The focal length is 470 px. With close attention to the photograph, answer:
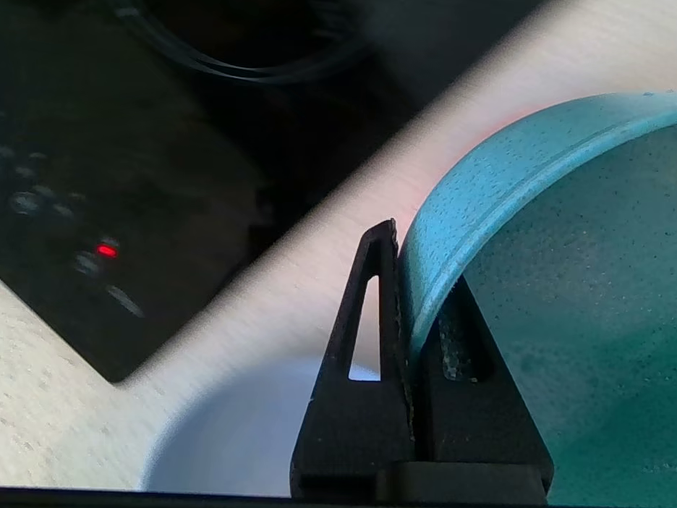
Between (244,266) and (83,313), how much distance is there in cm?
9.9

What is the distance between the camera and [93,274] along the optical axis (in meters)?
0.29

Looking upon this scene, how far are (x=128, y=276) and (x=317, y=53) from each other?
18.0 cm

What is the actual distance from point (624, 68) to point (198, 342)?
0.34 meters

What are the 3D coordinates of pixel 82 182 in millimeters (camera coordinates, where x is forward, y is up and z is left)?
(281, 42, 151)

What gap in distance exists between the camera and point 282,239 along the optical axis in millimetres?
302

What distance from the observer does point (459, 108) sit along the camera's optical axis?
1.016 feet

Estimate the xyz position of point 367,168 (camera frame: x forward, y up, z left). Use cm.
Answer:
(30.5, 5.6, -1.9)

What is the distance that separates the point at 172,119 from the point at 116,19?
6.1 centimetres

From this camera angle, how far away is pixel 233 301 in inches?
11.85

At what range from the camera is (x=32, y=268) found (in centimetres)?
28.0

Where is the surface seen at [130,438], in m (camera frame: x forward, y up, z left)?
(0.295, -0.115, 0.130)

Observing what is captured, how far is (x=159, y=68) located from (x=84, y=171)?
2.95 inches

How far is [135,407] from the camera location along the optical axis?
29.5 cm

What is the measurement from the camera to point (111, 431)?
0.963ft

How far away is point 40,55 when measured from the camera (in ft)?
0.88

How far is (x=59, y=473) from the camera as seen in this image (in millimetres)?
292

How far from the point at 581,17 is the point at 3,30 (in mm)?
356
